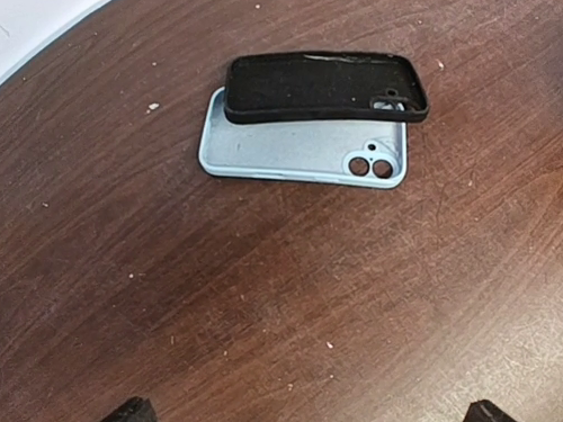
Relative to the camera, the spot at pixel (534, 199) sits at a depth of 25.9 cm.
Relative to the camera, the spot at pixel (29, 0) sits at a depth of 31.2 cm.
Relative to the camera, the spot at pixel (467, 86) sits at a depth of 29.1 cm.
